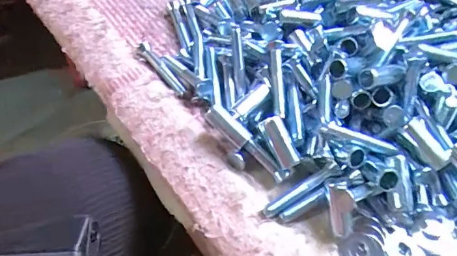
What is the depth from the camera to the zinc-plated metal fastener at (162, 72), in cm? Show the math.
Opposite edges: (139, 43), (183, 96)
True size parallel to the image plane ≈ 5.2 cm
Apparent size = √((183 - 139)² + (96 - 43)²) = 69 px
Focal length ≈ 400 px
Depth = focal length × true size / apparent size = 400 × 5.2 / 69 = 30.1 cm
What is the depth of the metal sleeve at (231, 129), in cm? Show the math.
Opposite edges: (209, 108), (246, 143)
True size parallel to the image plane ≈ 3.5 cm
Apparent size = √((246 - 209)² + (143 - 108)²) = 51 px
Depth = focal length × true size / apparent size = 400 × 3.5 / 51 = 27.5 cm
